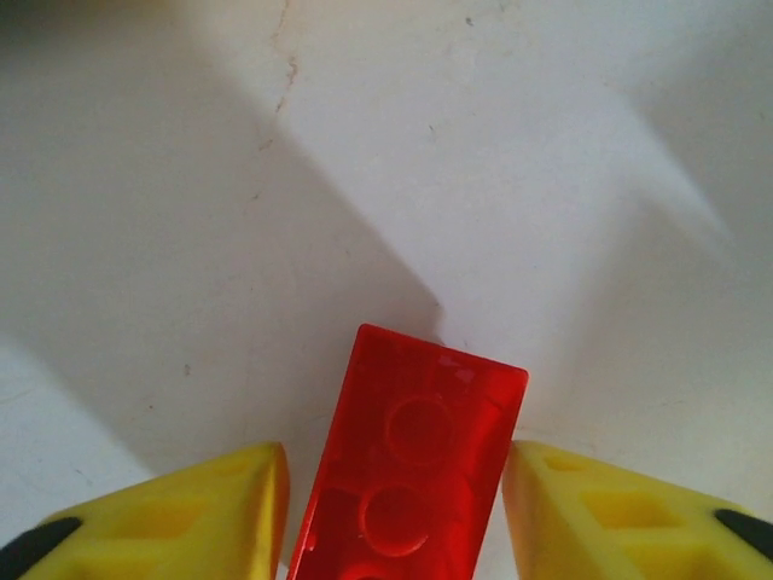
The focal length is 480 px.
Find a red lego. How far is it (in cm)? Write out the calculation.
Pixel: (417, 446)
Endpoints: (323, 450), (493, 499)
Apparent size = √((493 - 323)² + (499 - 450)²) = 177 px
True size ≈ 3.1 cm
Depth = focal length × true size / apparent size = 480 × 3.1 / 177 = 8.4 cm
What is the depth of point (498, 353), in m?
0.108
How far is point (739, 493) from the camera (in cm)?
10.8
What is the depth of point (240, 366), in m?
0.106
